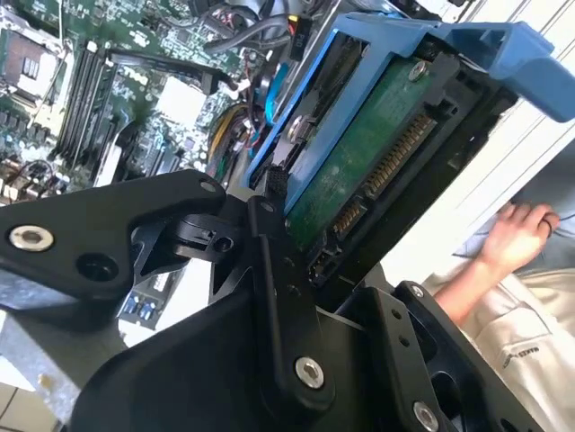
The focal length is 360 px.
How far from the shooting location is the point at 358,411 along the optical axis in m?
0.07

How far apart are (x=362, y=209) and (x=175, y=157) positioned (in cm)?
37.4

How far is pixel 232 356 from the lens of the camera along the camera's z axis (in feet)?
0.22

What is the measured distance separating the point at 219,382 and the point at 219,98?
0.38 metres

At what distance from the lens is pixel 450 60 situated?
83 mm

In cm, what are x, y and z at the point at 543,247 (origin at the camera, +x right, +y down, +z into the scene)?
(50.7, 6.3, 69.5)

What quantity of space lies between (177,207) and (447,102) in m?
0.07

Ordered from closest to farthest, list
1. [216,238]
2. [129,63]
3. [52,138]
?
[216,238] → [129,63] → [52,138]

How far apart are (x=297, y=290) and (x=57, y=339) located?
0.05m

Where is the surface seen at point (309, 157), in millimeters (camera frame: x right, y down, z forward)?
(9, -22, 132)

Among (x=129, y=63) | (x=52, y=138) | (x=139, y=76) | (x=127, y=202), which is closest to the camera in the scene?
(x=127, y=202)

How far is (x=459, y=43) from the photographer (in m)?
0.09

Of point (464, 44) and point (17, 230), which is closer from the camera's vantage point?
point (17, 230)

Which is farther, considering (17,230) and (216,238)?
(216,238)

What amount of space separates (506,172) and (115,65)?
1.645ft

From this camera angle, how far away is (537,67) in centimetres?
7.2

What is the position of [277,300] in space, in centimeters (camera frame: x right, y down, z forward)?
(-0.2, 1.8, 7.6)

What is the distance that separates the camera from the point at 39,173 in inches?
17.27

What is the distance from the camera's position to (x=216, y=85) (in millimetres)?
226

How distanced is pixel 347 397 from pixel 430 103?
69 mm

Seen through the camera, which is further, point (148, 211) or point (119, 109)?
point (119, 109)

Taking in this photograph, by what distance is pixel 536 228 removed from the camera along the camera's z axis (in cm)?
61.7

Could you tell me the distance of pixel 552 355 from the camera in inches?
23.19
